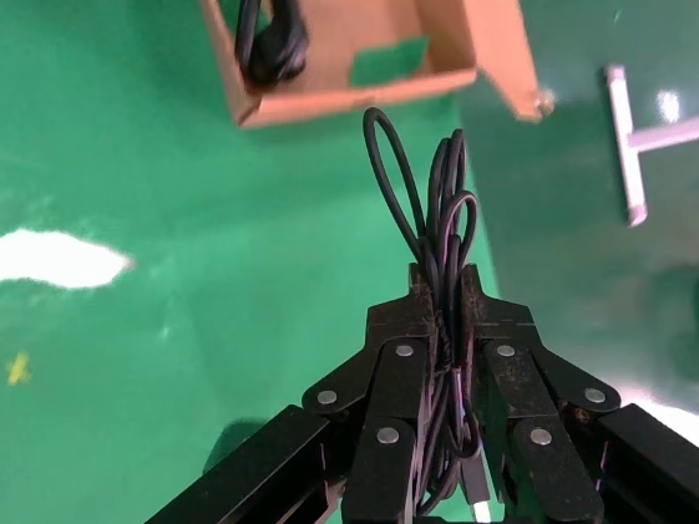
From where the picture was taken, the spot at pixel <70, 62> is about 33.5 cm away.
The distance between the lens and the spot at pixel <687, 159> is 167.2 cm.
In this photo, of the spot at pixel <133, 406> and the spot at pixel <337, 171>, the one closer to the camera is the spot at pixel <133, 406>.
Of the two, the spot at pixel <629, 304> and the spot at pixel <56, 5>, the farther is the spot at pixel <629, 304>.
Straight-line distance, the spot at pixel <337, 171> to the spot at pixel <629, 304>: 140.4 cm.
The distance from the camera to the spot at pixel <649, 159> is 159.3 cm.
